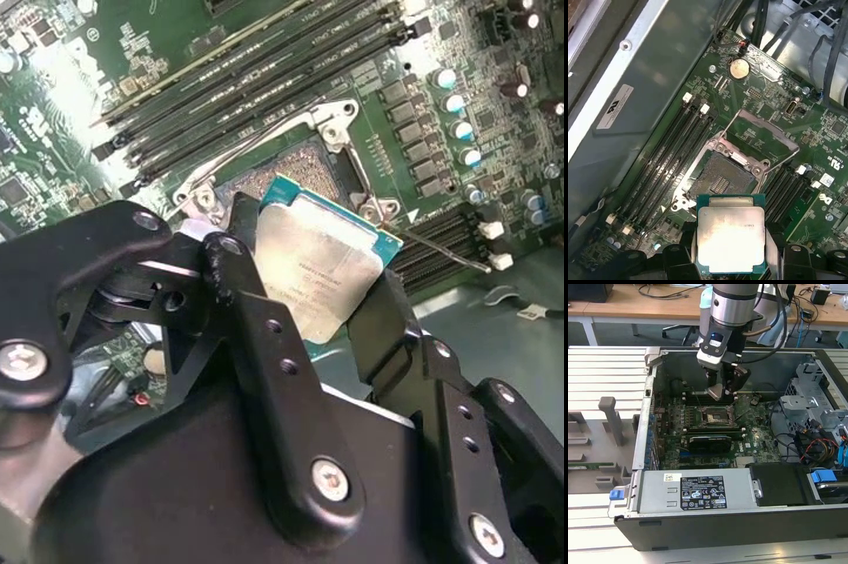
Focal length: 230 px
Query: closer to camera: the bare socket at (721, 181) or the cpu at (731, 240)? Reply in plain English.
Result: The cpu is nearer.
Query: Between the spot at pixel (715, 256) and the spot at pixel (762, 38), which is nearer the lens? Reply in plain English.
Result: That's the spot at pixel (715, 256).
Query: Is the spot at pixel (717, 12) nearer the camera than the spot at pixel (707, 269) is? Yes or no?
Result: no
